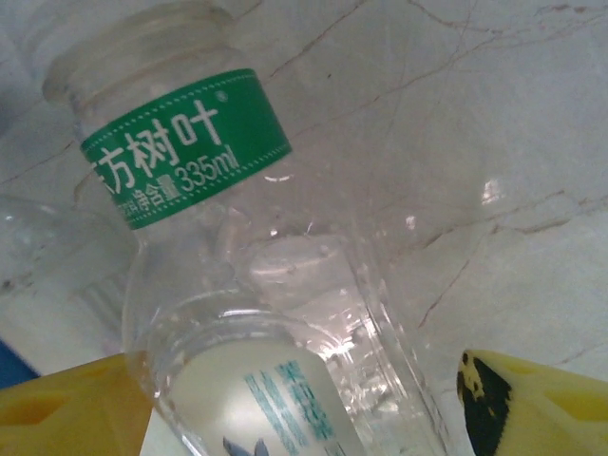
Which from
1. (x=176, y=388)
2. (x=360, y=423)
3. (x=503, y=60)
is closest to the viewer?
(x=176, y=388)

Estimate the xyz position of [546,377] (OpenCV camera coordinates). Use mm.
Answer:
(49, 29, 73)

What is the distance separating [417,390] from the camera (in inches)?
5.68

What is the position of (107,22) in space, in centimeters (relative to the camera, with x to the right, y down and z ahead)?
(-4.9, -5.3, 9.4)

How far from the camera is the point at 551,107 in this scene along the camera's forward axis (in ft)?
0.299

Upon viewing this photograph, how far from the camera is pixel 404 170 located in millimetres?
103

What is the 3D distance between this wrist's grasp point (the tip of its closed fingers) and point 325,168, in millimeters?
54

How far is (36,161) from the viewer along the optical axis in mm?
116

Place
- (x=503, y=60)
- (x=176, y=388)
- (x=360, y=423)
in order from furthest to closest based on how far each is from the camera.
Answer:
(x=360, y=423) → (x=503, y=60) → (x=176, y=388)

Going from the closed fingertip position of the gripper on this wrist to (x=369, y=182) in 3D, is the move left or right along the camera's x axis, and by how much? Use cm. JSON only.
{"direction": "right", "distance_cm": 1.8}

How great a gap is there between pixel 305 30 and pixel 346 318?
3.40 inches

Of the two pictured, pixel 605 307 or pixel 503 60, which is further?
pixel 605 307

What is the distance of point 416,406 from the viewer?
149mm

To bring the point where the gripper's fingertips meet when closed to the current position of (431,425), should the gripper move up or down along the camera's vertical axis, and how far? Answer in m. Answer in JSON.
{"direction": "down", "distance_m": 0.046}

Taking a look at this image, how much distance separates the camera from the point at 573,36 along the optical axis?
8.4 centimetres

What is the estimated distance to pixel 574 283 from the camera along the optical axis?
0.114 m

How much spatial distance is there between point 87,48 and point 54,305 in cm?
10.1

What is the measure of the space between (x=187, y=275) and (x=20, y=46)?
0.085 meters

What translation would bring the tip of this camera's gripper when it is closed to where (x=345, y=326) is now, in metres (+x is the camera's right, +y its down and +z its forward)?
(0.014, -0.002, 0.033)

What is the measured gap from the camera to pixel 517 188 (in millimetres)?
102

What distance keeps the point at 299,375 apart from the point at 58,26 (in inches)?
4.14

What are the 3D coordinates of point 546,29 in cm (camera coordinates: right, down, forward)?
(5.6, -4.5, 8.4)

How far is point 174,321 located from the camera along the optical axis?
6.7 cm

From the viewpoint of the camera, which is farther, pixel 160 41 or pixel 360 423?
pixel 360 423

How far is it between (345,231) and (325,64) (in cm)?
4.8

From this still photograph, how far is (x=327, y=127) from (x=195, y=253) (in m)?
0.051

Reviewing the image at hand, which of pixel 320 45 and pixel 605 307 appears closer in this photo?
pixel 320 45
